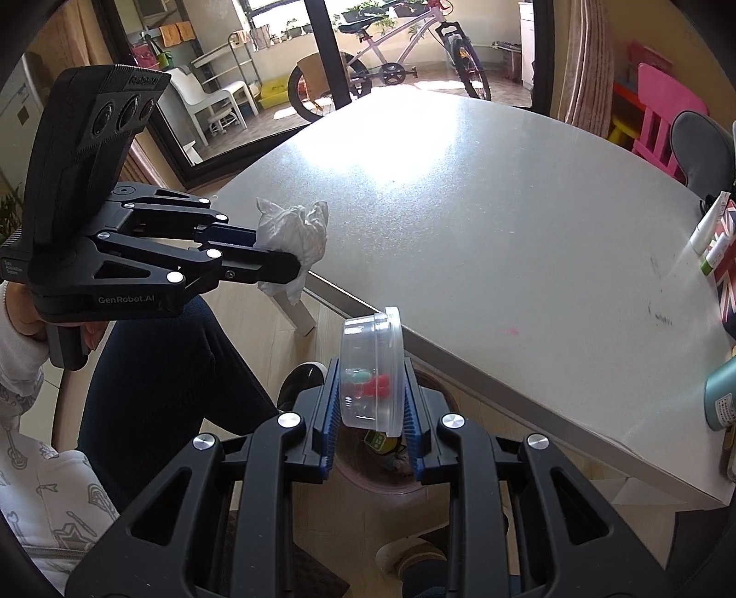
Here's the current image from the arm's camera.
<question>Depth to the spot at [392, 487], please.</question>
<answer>35.9 cm</answer>
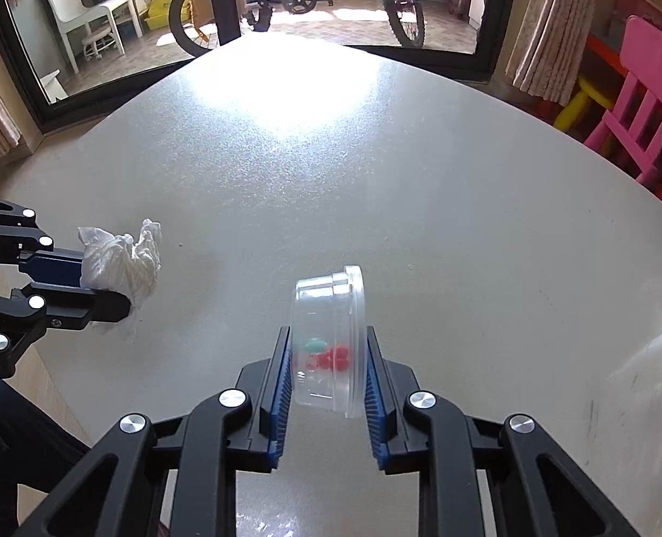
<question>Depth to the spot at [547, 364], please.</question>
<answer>18.7 cm</answer>
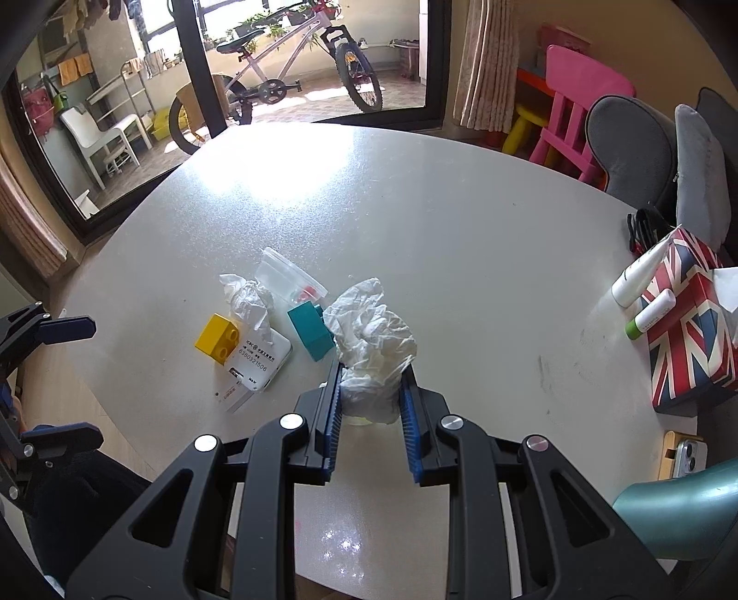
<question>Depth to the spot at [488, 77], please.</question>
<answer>83.9 cm</answer>
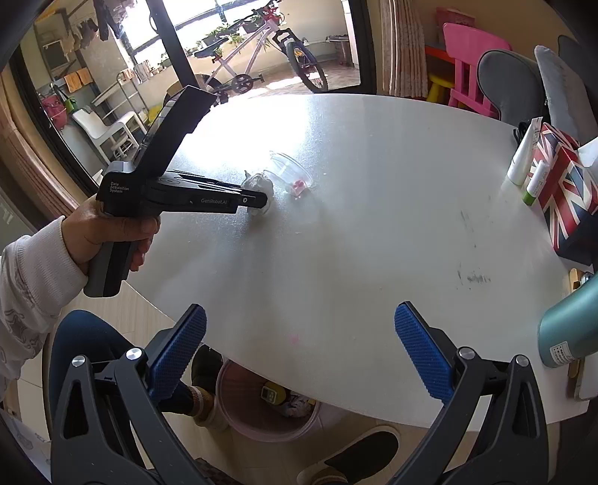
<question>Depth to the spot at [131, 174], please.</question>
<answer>13.1 cm</answer>
